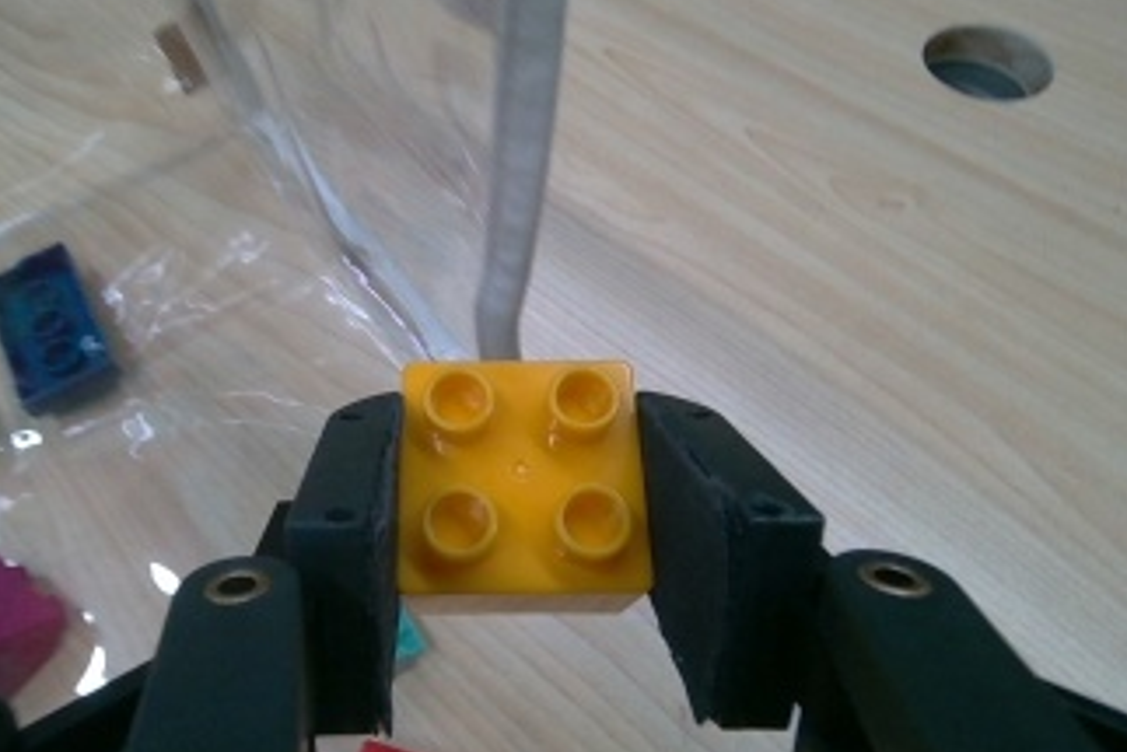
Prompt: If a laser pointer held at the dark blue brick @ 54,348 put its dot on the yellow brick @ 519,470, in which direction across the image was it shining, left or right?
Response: Right

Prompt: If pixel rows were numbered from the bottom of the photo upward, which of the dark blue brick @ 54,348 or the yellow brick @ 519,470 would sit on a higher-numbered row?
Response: The dark blue brick

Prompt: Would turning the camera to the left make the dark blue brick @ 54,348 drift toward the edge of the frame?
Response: No

